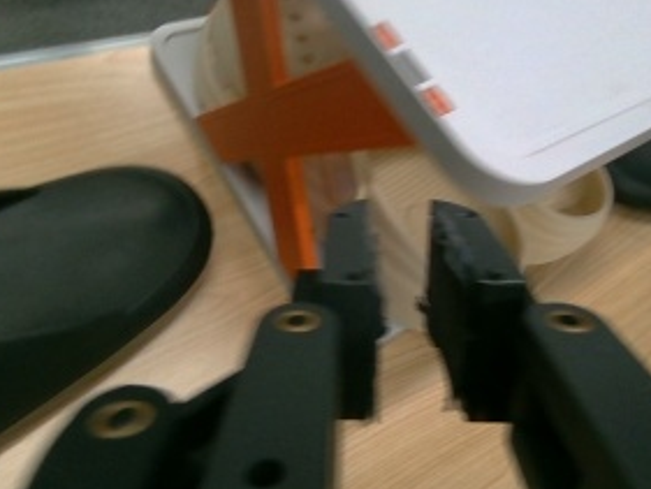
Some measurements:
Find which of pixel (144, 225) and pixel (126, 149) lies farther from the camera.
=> Pixel (126, 149).
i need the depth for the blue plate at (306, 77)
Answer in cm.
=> Can't see any blue plate.
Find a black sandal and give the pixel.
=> (8, 283)
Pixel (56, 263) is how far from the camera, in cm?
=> 24.2 centimeters.
